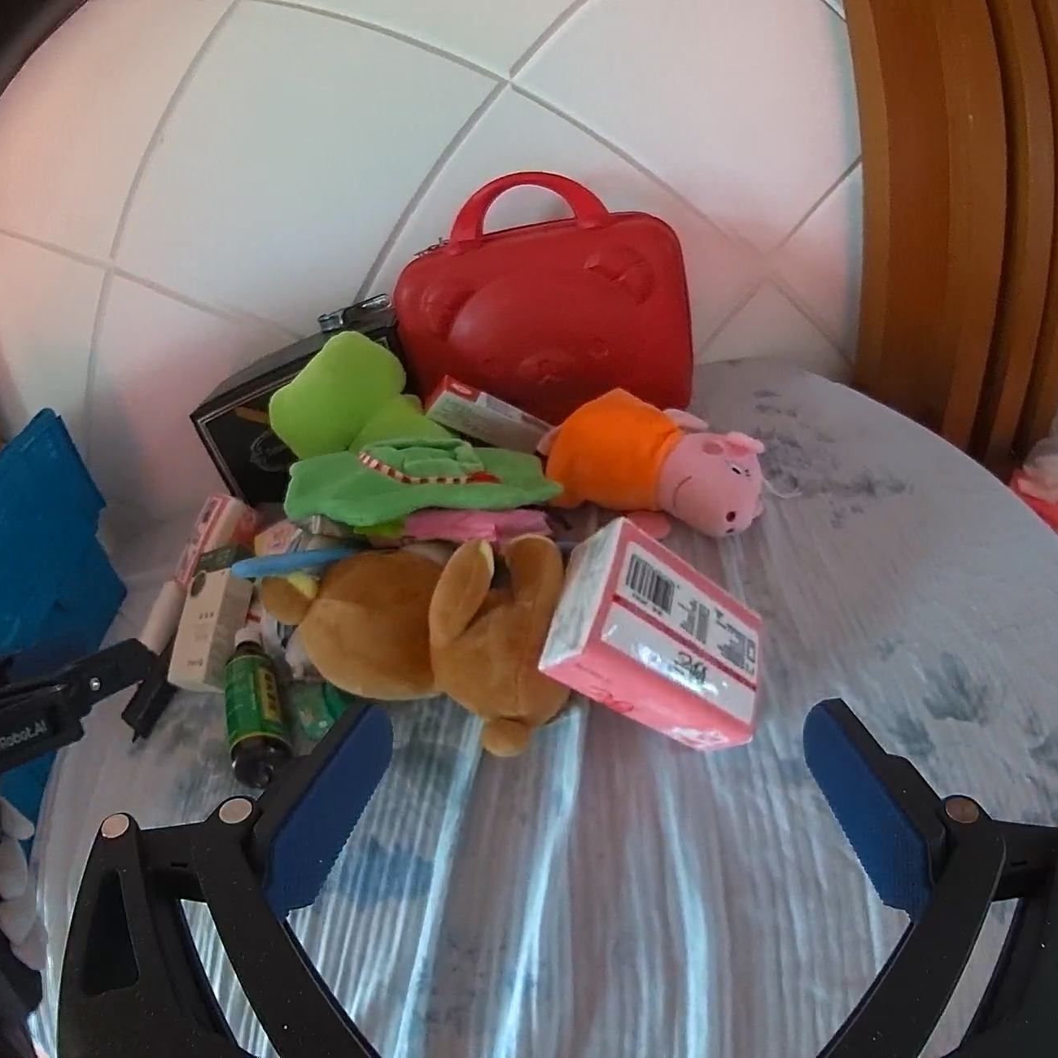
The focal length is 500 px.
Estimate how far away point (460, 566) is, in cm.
25.9
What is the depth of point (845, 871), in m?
0.21
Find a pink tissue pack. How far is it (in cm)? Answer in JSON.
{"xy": [646, 637], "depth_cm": 23.2}
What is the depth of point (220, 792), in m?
0.28
